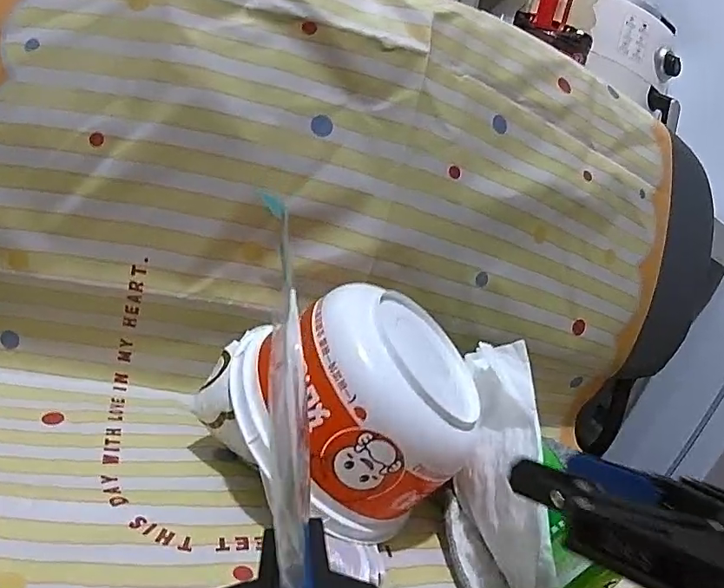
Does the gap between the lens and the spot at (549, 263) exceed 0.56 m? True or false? false
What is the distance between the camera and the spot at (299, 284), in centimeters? 37.2 cm
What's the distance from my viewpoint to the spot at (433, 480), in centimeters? 25.5 cm
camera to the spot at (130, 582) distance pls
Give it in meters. 0.201 m
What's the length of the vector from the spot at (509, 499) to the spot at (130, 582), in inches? 7.8 in
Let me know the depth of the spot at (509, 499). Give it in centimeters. 26.4 cm
